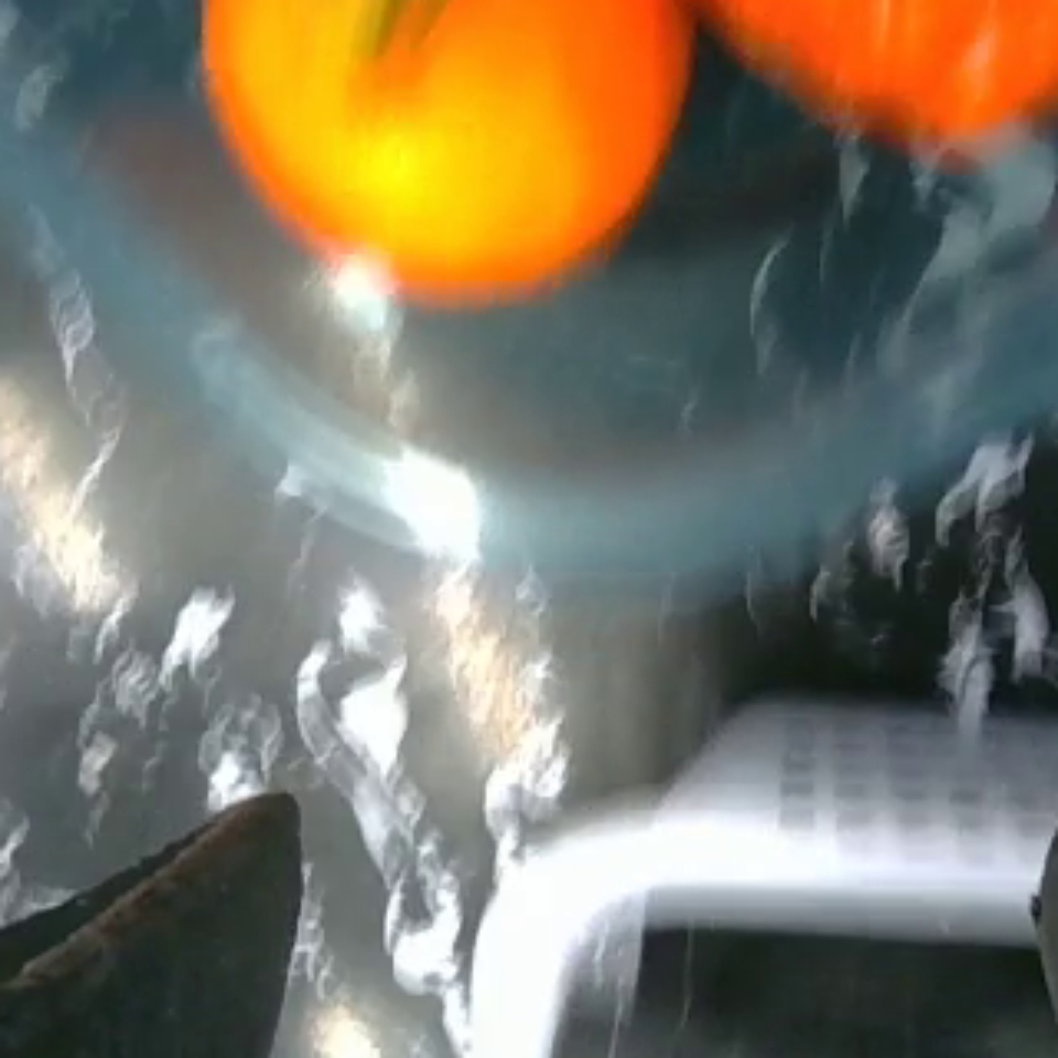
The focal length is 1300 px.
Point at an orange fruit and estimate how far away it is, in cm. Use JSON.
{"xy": [477, 157], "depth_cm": 18.9}
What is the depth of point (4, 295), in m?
0.279
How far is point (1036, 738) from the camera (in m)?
0.304
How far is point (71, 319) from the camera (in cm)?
28.0
